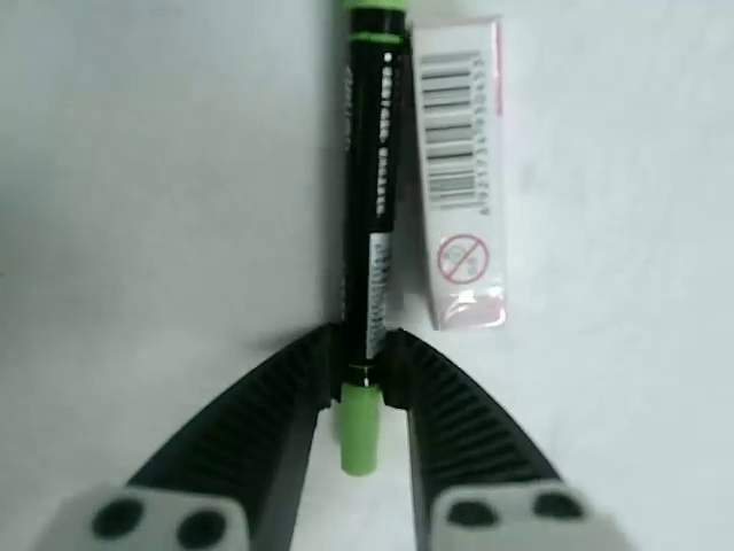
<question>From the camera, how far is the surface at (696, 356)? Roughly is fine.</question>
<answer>Roughly 6in.</answer>
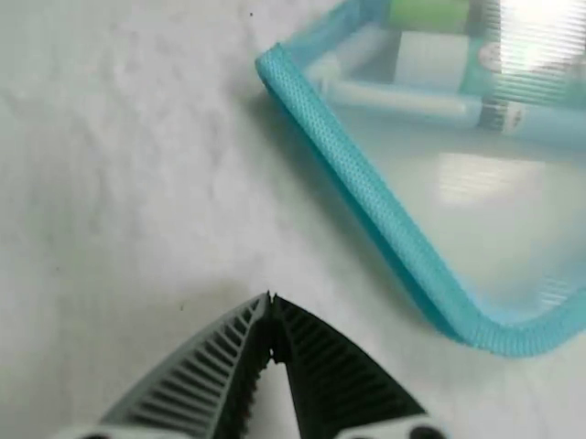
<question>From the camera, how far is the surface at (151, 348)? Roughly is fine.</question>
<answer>Roughly 6in.</answer>
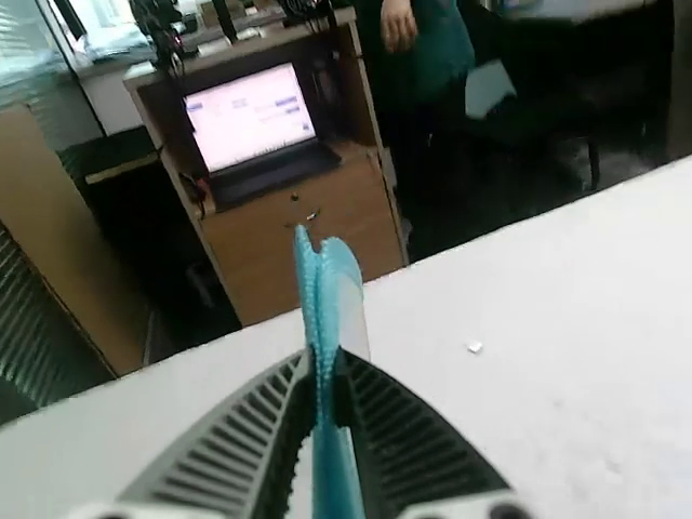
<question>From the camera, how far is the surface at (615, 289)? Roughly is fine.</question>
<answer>Roughly 18in.</answer>
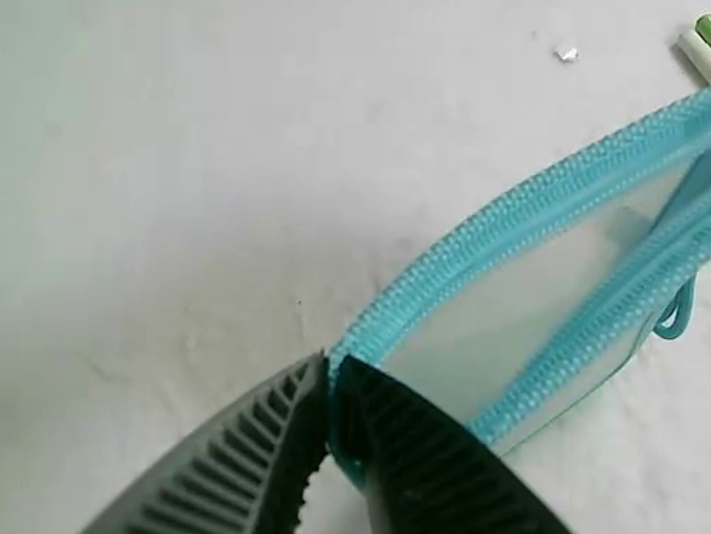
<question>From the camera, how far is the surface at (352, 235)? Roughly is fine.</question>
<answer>Roughly 13in.</answer>
